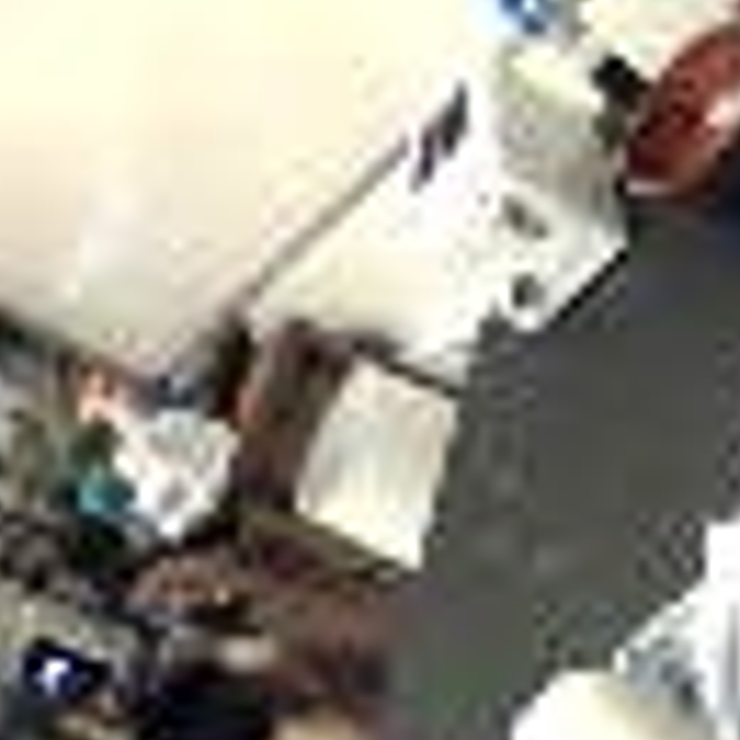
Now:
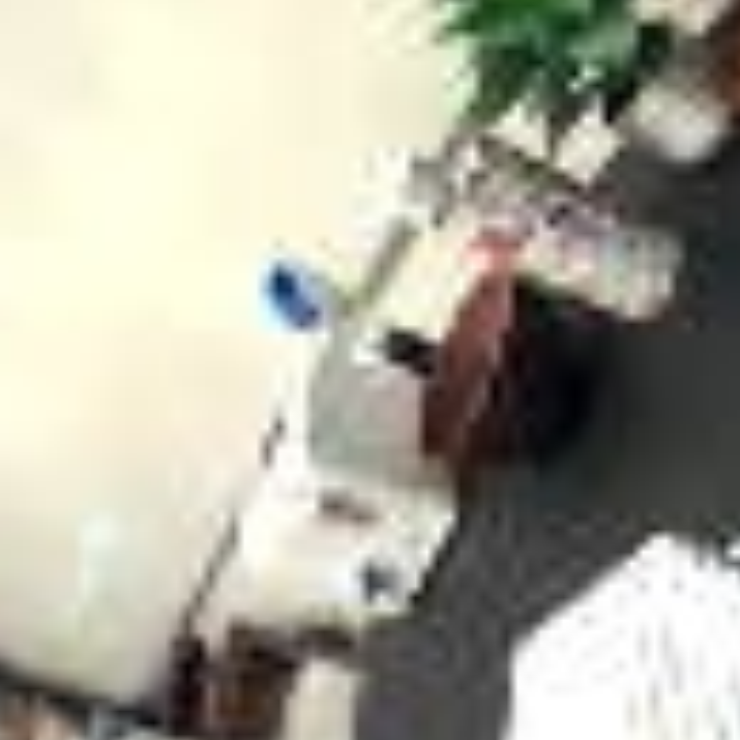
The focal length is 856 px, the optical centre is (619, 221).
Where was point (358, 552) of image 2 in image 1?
[516, 264]
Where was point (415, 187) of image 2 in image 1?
out of view
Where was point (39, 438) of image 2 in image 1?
[147, 100]
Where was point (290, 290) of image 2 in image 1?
out of view
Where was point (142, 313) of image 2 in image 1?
out of view
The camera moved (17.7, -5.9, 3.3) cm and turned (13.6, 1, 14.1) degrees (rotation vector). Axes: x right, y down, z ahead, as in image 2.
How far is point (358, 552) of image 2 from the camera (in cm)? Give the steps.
Same point in image 1: (516, 264)
Lens distortion: too large to triangulate
Depth ≈ 79.5 cm
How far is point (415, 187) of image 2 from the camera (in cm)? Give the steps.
Same point in image 1: out of view, so can't triangulate
Depth ≈ 74.3 cm
